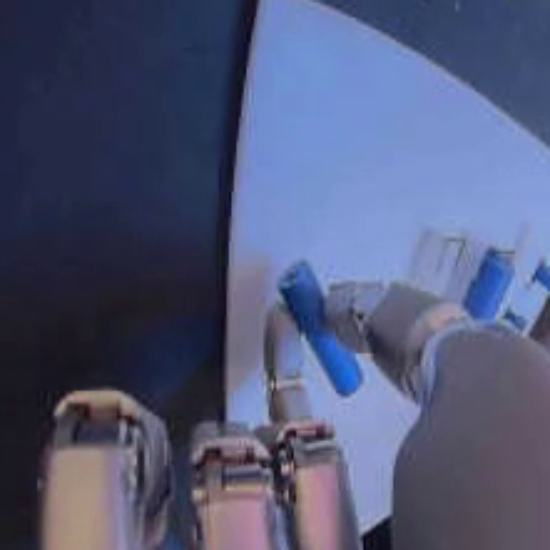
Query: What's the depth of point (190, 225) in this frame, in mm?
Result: Roughly 122 mm.
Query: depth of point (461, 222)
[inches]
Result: Roughly 7.2 in.
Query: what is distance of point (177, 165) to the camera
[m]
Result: Roughly 0.112 m.
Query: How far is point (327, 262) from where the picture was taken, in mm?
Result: Roughly 152 mm.
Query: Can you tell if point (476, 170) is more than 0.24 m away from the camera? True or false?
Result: False.
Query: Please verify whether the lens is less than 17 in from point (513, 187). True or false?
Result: True.
